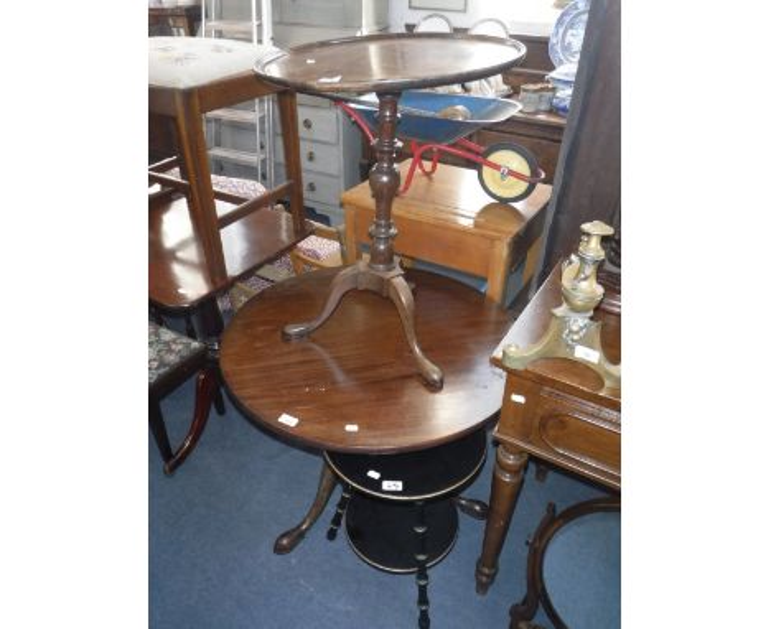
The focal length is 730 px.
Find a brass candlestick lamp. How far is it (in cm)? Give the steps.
Location: (575, 313)
Opposite edges: (565, 358), (598, 221)
Apparent size = sqrt((598 - 565)^2 + (358 - 221)^2) = 141 px
Real size: about 30.3 cm
Distance from the camera = focal length * real size / apparent size = 730 * 30.3 / 141 = 156.9 cm
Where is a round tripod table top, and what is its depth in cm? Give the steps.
Location: (364, 364)
Opposite edges: (223, 364), (499, 371)
Apparent size = sqrt((499 - 223)^2 + (371 - 364)^2) = 276 px
Real size: about 74.8 cm
Distance from the camera = focal length * real size / apparent size = 730 * 74.8 / 276 = 197.8 cm
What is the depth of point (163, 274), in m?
2.383
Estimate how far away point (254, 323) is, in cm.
217.3
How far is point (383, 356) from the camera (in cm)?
203.2
